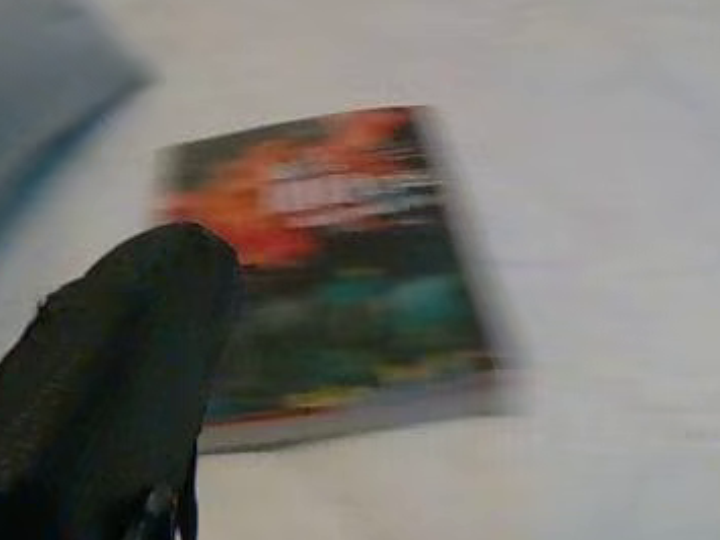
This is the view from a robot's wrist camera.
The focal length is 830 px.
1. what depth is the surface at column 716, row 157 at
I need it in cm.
roughly 43.5 centimeters
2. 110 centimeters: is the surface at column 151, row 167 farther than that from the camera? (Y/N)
N
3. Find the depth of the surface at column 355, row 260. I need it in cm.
roughly 36.3 centimeters
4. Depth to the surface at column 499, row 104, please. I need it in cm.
roughly 49.4 centimeters
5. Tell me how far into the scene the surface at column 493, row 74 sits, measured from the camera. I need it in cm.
roughly 52.7 centimeters
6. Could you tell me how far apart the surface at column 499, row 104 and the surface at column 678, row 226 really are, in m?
roughly 0.147 meters
